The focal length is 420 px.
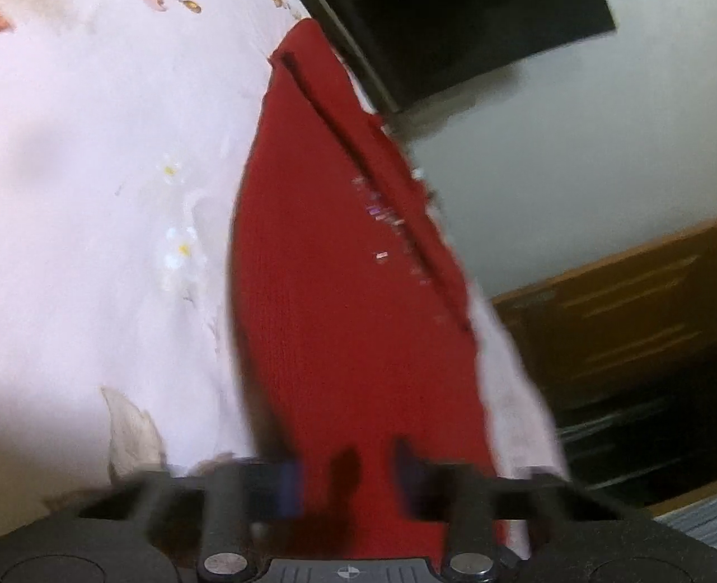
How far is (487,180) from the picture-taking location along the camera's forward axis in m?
1.49

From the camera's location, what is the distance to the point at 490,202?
5.088 feet

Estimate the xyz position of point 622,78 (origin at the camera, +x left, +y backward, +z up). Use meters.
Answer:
(-0.933, -1.150, 0.793)

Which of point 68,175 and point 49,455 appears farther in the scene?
point 68,175

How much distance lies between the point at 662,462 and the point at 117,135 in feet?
13.05

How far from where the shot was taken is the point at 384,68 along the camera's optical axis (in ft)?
3.29

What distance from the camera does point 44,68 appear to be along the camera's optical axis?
84 mm

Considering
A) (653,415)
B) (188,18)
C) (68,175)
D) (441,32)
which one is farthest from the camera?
(653,415)

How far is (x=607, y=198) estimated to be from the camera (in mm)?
1474

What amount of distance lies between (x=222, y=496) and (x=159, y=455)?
30 mm

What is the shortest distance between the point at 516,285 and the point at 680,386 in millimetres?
1564

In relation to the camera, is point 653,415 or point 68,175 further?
point 653,415

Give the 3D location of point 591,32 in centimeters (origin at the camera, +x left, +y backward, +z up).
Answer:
(-62.8, -85.8, 73.0)

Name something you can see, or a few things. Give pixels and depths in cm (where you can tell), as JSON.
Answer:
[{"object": "flower-printed bed sheet", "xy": [69, 191], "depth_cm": 9.0}, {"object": "red garment", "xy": [349, 303]}]

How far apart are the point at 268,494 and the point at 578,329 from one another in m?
1.95

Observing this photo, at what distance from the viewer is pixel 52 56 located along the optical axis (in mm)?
87

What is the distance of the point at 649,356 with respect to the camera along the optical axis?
1820 mm

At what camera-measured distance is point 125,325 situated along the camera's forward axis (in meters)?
0.10
